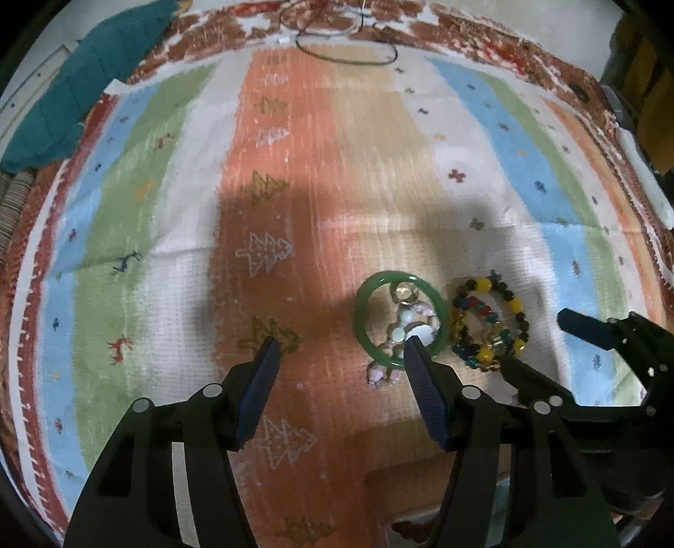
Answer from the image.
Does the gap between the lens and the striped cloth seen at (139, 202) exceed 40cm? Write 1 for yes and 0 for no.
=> 0
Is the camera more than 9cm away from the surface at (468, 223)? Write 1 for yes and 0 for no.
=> 1
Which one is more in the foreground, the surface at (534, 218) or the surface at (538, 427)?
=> the surface at (538, 427)
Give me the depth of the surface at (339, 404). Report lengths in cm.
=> ~15.8cm
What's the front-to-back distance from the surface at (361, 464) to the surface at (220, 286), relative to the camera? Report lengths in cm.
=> ~3.2cm
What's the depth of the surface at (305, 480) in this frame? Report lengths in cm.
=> ~13.4cm
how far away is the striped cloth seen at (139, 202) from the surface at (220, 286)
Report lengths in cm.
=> ~14.6cm
